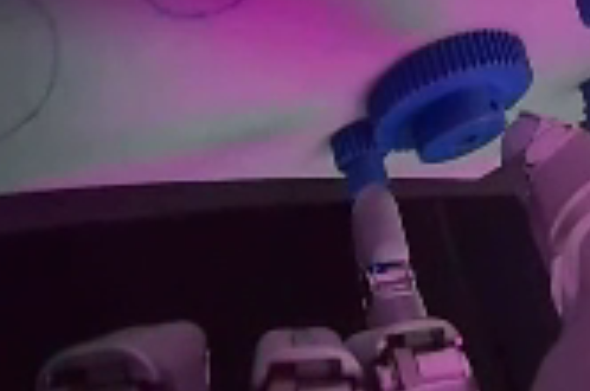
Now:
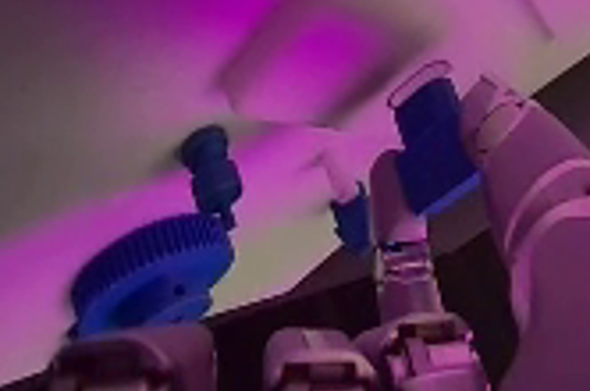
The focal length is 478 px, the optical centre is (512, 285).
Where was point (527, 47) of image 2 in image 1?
out of view
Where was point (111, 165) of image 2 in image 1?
out of view
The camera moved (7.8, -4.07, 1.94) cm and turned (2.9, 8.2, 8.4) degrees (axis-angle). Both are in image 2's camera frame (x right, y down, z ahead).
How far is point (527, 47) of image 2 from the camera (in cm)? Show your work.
Match in image 1: out of view, so can't triangulate
Estimated depth ~ 17.3 cm
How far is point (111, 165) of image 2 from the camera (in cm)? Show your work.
Match in image 1: out of view, so can't triangulate
Estimated depth ~ 9.2 cm
